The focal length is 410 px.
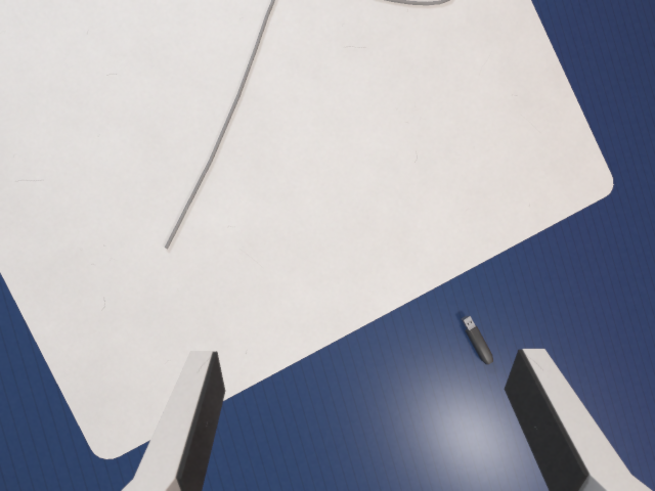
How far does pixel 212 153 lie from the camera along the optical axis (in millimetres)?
376

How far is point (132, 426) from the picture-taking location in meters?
0.359

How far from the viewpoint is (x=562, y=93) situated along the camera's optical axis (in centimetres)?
43.9

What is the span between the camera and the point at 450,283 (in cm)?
41.0

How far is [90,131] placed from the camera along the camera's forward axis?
0.364m

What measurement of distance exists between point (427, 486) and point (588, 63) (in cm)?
47.0

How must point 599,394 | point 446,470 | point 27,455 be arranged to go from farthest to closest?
point 599,394 > point 446,470 > point 27,455

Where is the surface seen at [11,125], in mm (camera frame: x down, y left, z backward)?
(-103, 272, -354)

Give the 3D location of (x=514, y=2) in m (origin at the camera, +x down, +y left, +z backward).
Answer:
(-0.256, -0.197, -0.434)

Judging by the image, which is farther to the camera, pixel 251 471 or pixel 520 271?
pixel 520 271

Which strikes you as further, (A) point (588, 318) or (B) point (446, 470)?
(A) point (588, 318)

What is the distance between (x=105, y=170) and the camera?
0.364 m

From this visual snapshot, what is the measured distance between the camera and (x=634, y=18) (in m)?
0.457

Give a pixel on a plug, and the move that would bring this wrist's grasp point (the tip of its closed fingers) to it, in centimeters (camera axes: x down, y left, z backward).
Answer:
(477, 341), offset (6.3, -13.7, -30.3)

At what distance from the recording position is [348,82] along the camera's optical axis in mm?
402

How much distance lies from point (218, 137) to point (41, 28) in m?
0.177

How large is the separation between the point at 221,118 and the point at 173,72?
59 millimetres

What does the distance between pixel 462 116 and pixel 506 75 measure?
0.068 m
